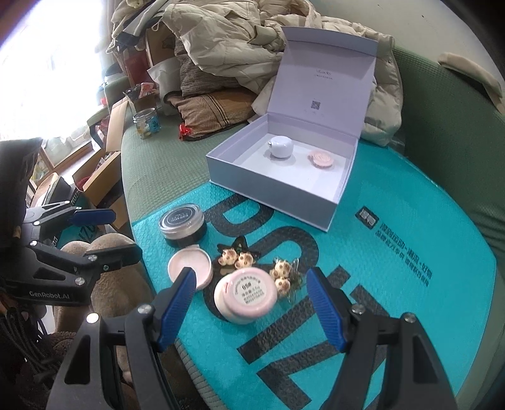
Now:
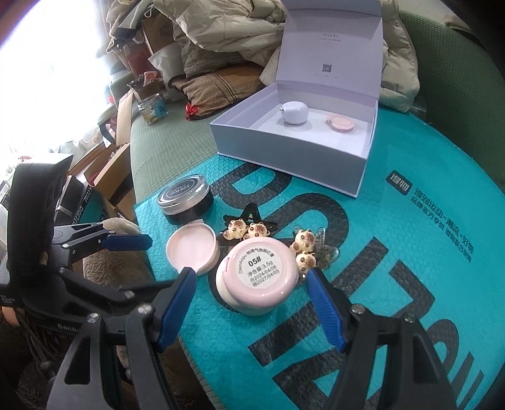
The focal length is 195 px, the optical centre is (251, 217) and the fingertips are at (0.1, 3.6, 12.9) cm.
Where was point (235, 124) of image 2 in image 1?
[228, 159]
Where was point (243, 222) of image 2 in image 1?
[234, 252]
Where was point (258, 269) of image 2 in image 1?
[249, 291]
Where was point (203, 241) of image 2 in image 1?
[200, 264]
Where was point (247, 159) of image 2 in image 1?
[236, 190]
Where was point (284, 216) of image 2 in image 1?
[266, 245]
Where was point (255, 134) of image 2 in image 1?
[246, 172]
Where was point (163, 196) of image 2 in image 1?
[163, 222]
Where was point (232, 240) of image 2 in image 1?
[225, 265]
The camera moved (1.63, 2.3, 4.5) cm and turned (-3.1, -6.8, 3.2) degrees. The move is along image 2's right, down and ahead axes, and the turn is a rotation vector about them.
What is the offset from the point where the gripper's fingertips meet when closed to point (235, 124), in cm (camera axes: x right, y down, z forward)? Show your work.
Match in image 1: (228, 159)
Lens distortion: too large to triangulate
Depth ~ 29.8 cm
Right of the camera ~ -2.6 cm
Down from the camera ~ -15.5 cm
From the fingertips = (right, down, depth) - fingertips = (-2.6, -15.5, 29.8) - (0.1, 3.6, 12.9) = (-2.7, -19.1, 16.9) cm
Between the fingers? no
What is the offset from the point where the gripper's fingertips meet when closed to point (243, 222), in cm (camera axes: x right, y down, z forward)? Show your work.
Match in image 1: (234, 252)
Lens distortion: small
With the camera's turn undone = (234, 252) rotated by (3.1, 6.8, -3.2) degrees = (259, 241)
Shift in y = 241 - 222 = 19 px
Pixels from centre = 241 - 217 = 24 px
Depth = (focal length * move down - pixels from centre * move ahead) / shift = (195 * 2.3 - 24 * 4.5) / 19 = (448.5 - 108) / 19 = 340.5 / 19 = 17.9 cm
Right of the camera = (x - centre x) * depth / focal length = (243 - 251) * 17.9 / 195 = -0.7 cm
Down from the camera = (y - centre y) * depth / focal length = (222 - 217) * 17.9 / 195 = 0.5 cm
From the fingertips = (right, down, depth) - fingertips = (-0.7, 0.5, 17.9) - (0.1, 3.6, 12.9) = (-0.8, -3.1, 5.0) cm
Between the fingers? no
